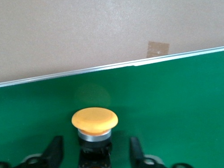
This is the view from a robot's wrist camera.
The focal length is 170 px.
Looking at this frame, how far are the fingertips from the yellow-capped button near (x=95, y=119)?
roughly 0.036 m
